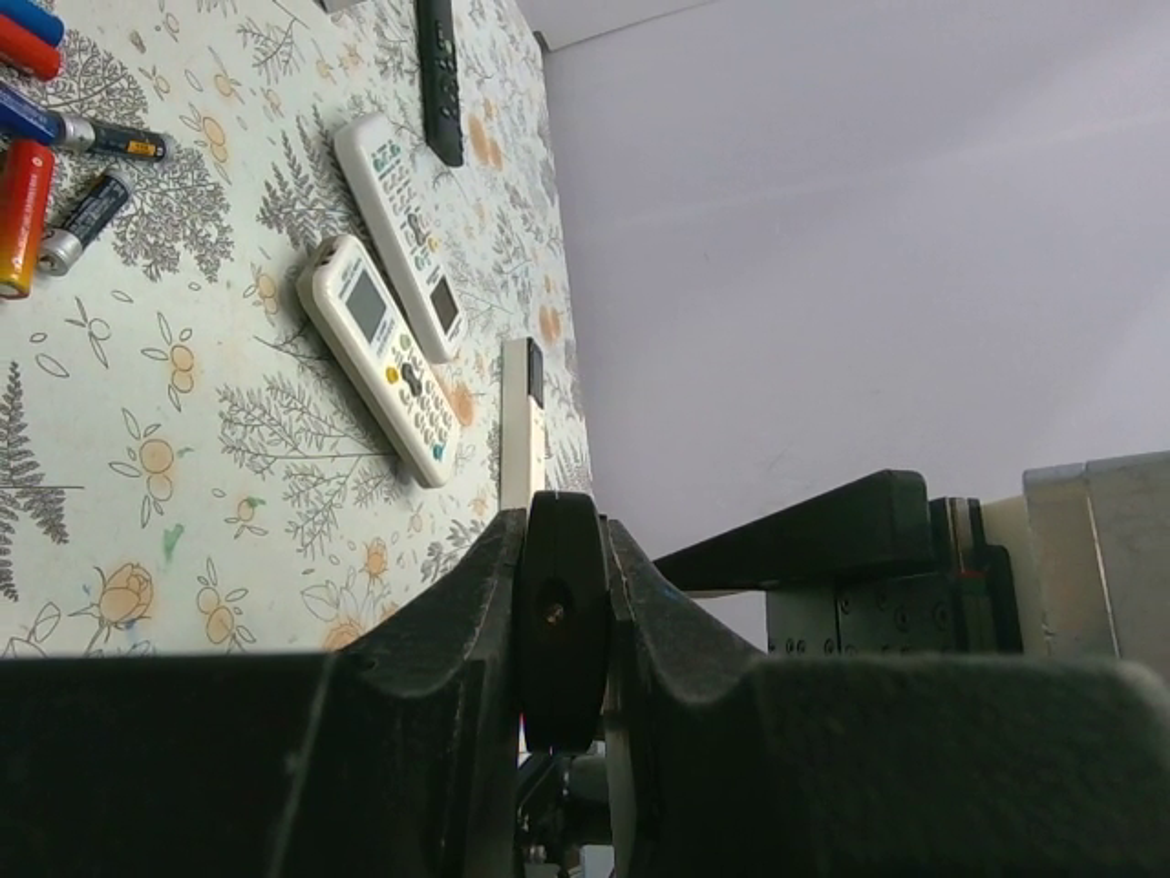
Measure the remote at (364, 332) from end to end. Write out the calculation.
True span ≈ 13.1 cm
Edge pixels: (318, 248), (446, 480)
Span in pixels = √((446 − 318)² + (480 − 248)²) = 265 px
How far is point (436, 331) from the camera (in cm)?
39.7
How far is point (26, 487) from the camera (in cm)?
18.5
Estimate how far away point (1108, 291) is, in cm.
70.4
